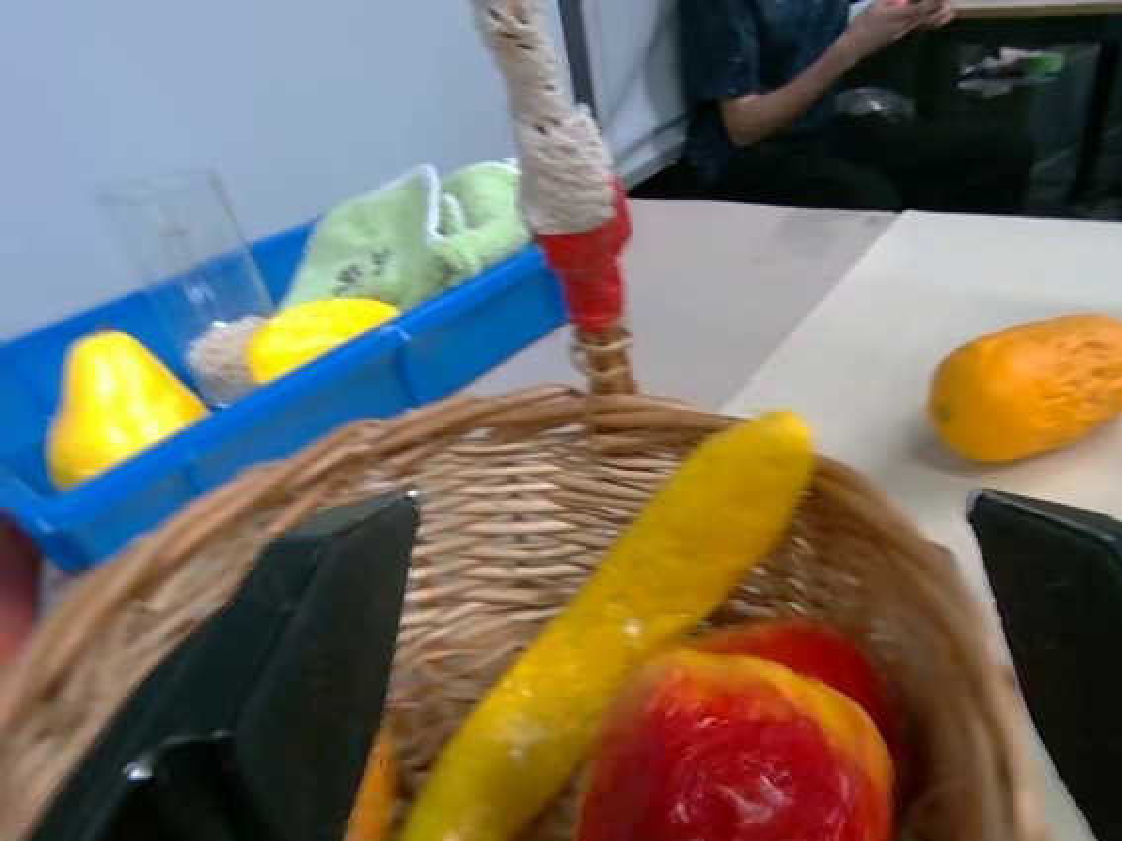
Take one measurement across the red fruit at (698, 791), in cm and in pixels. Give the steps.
True size ~ 5.3 cm
Endpoints: (590, 777), (892, 817)
Size in pixels = sqrt((892 - 590)**2 + (817 - 777)**2) = 305 px
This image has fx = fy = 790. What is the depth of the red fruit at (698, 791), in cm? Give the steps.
Depth = focal length * true size / size in pixels = 790 * 5.3 / 305 = 13.7 cm
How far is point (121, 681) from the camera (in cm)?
17.9
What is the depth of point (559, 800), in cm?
21.2
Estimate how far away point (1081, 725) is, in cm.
7.9
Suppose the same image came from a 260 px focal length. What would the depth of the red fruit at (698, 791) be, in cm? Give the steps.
Depth = focal length * true size / size in pixels = 260 * 5.3 / 305 = 4.5 cm
